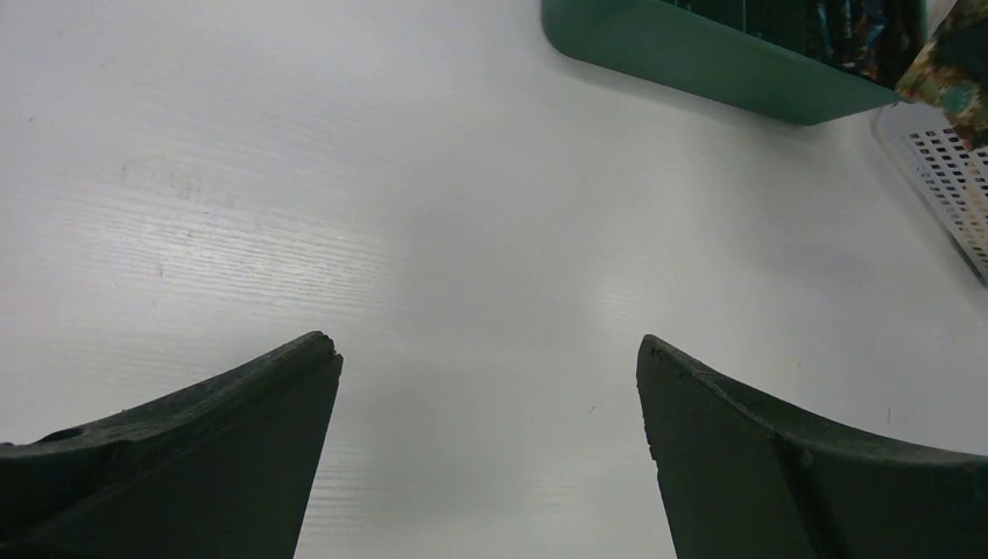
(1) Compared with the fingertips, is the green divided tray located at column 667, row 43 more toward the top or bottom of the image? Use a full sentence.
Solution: The green divided tray located at column 667, row 43 is nearer the top of the image than the fingertips.
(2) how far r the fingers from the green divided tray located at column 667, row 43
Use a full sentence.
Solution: The green divided tray located at column 667, row 43 lies roughly 25.9 centimeters from the fingertips.
